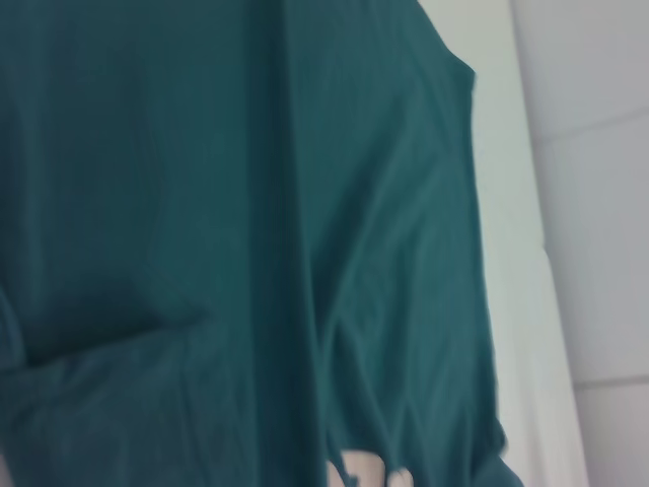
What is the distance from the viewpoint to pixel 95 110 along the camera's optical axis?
0.781ft

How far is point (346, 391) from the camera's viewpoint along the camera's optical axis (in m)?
0.338

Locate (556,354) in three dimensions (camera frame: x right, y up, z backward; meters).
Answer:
(0.307, -0.138, -0.805)

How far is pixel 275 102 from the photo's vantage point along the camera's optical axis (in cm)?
33.9

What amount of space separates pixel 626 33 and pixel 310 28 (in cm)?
73.1

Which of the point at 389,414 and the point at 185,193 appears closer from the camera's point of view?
the point at 185,193

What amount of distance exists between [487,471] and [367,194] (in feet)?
0.766

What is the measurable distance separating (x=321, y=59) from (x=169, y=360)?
254 mm

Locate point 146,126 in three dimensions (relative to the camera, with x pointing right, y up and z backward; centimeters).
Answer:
(-7.2, 5.1, -25.9)

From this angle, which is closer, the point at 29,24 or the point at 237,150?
the point at 29,24

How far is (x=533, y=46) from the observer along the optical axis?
1017mm

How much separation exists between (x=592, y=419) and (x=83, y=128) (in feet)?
2.676

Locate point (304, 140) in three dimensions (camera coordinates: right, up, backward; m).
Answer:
(-0.008, 0.064, -0.366)

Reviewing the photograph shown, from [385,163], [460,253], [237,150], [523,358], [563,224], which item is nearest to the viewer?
[237,150]

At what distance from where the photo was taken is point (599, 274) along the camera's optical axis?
34.58 inches

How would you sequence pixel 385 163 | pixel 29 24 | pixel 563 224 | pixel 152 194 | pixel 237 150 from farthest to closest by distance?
pixel 563 224 → pixel 385 163 → pixel 237 150 → pixel 152 194 → pixel 29 24

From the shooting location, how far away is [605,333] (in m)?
0.858

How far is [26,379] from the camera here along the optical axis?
0.181m

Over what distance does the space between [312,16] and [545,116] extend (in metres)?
0.674

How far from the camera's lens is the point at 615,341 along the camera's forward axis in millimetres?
849

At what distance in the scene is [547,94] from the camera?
0.985 meters

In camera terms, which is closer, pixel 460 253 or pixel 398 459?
pixel 398 459
